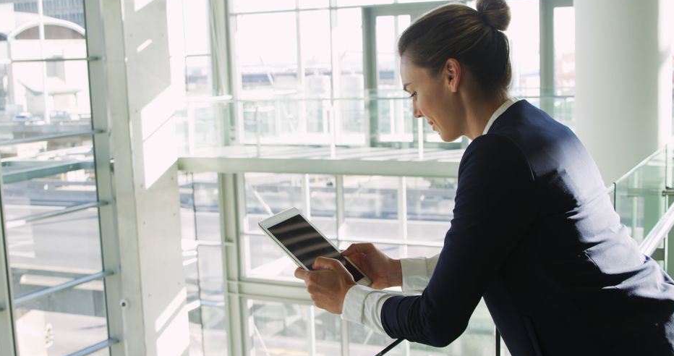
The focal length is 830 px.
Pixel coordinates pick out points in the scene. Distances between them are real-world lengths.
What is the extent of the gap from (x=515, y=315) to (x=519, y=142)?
334 millimetres

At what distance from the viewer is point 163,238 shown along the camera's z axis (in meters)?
13.1

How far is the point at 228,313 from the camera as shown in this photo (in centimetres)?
1689

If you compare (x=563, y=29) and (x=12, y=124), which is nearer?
(x=12, y=124)

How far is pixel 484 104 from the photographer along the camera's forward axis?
173 cm

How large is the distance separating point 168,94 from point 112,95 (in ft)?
3.50

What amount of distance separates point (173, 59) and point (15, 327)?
17.6 feet

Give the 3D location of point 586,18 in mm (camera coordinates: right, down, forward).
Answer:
(2097, -1339, 7000)

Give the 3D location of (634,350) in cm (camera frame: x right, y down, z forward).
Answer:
(57, 33, 158)

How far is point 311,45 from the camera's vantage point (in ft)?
52.5

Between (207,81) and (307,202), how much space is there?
327 centimetres

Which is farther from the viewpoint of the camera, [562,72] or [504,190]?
[562,72]

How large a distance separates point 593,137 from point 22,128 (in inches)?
308

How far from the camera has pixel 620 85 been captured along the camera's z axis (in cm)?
702

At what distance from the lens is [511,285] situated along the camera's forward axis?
5.18ft

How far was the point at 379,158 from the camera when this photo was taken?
1338cm

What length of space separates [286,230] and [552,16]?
42.9 ft

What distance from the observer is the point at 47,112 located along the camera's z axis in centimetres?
1198

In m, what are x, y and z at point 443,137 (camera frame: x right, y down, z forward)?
(0.24, -0.09, 1.85)

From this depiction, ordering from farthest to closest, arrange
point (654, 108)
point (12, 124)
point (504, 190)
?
point (12, 124) → point (654, 108) → point (504, 190)

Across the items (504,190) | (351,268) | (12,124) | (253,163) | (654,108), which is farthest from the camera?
(253,163)

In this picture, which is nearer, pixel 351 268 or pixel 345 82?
pixel 351 268

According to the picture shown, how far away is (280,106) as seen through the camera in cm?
1457
